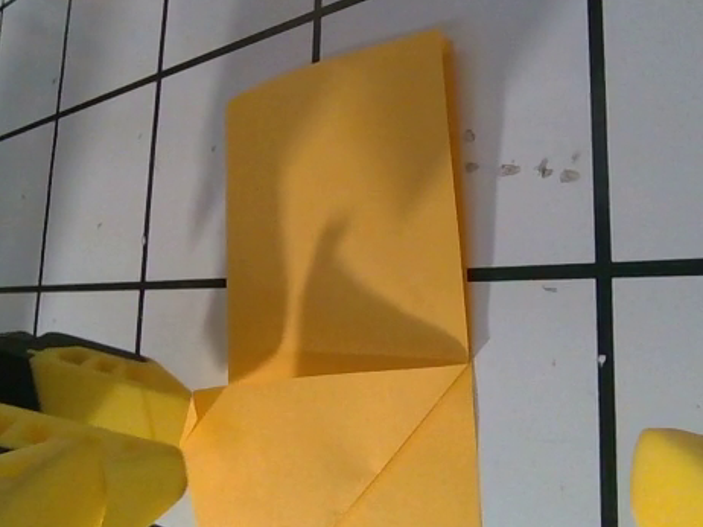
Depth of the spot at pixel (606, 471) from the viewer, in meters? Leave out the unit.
0.146
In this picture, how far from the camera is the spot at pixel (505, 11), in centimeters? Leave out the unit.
17.5
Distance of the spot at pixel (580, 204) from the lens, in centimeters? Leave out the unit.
15.6
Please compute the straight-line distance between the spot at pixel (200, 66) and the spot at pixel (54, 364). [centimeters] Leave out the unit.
14.1
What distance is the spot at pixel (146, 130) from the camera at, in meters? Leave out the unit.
0.285
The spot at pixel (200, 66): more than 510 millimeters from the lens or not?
No.
